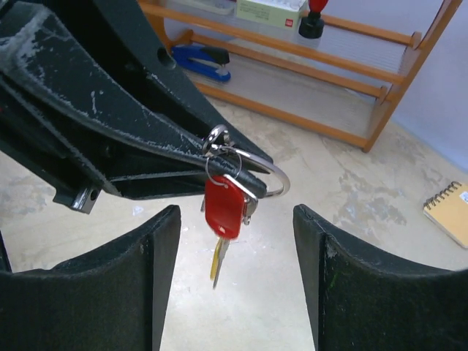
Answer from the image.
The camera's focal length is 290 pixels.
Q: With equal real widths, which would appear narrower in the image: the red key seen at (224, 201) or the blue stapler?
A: The blue stapler
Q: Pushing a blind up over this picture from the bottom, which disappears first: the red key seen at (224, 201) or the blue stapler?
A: The red key
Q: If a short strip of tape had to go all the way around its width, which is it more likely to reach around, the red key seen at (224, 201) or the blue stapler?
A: The red key
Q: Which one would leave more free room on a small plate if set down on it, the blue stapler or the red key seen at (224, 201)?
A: The red key
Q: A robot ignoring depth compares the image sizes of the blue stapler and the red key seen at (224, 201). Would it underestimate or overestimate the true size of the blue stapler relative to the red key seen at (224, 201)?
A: Underestimate
